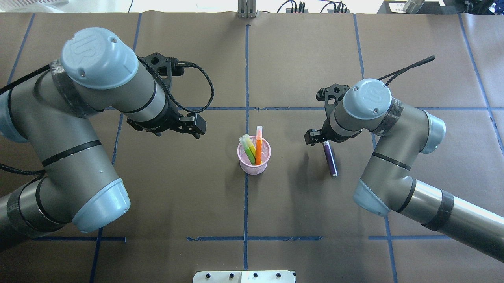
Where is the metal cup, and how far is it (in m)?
(411, 6), 1.077 m
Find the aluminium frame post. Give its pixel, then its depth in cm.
(246, 8), 99.2 cm
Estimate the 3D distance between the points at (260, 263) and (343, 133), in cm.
40.7
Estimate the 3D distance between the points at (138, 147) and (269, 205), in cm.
43.8
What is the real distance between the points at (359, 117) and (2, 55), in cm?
119.5
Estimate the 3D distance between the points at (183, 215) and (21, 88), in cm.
52.5
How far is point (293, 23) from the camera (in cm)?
102.4
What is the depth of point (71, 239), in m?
0.74
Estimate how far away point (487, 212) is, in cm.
49.2
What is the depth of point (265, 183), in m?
0.81
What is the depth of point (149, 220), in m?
0.77
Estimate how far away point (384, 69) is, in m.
0.95
